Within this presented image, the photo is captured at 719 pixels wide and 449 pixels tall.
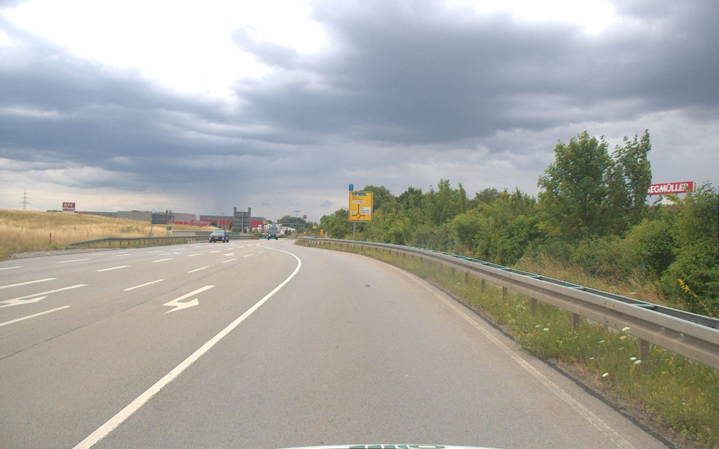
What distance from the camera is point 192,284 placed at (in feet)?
54.0

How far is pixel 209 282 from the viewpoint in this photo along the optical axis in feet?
55.7

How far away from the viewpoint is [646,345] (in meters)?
6.58

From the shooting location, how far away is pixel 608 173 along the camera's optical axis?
66.2 feet

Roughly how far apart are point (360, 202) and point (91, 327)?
50.0m

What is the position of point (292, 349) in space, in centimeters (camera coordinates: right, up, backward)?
(-93, -157, -775)

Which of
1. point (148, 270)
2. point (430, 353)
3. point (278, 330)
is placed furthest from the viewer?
point (148, 270)

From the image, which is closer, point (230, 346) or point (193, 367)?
point (193, 367)

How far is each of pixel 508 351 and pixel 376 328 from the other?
238cm

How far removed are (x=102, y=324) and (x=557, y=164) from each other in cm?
1732

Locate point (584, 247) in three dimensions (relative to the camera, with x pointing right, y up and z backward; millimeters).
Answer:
(6873, -810, -19013)

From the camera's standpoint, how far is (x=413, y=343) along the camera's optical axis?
8.07 m

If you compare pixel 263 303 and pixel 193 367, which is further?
pixel 263 303

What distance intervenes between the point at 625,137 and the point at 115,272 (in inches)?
701

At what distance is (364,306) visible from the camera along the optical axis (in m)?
11.8

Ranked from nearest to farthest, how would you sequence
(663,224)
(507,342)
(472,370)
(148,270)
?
(472,370), (507,342), (663,224), (148,270)

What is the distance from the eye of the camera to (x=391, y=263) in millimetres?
26573

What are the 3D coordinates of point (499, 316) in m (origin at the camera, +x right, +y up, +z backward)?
(2.20, -1.49, -9.87)

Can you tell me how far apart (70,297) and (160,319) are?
4281mm

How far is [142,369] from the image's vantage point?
6447 millimetres

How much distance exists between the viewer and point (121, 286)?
51.7 ft

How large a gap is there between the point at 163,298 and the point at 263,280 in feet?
15.7

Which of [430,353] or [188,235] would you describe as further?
[188,235]
